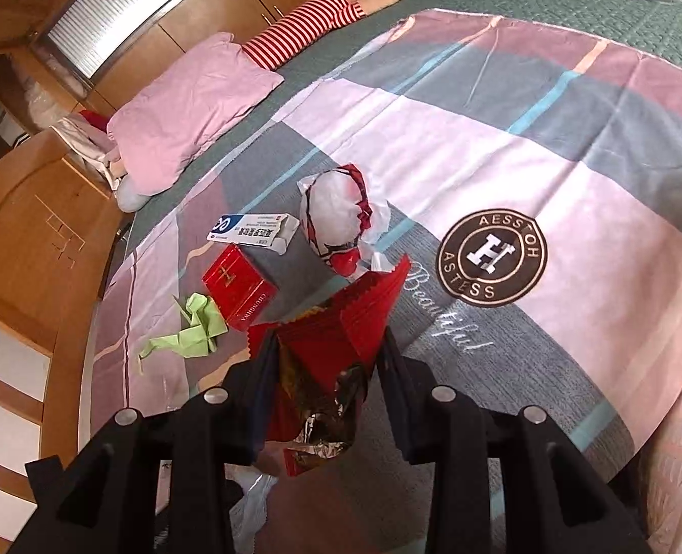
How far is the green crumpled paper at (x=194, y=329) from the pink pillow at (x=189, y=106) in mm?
677
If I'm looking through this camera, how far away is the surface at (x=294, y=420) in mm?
104
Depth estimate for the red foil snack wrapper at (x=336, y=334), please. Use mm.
102
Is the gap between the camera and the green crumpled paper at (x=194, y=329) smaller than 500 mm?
yep
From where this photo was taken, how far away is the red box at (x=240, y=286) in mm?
286
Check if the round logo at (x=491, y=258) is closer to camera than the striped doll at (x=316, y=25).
yep
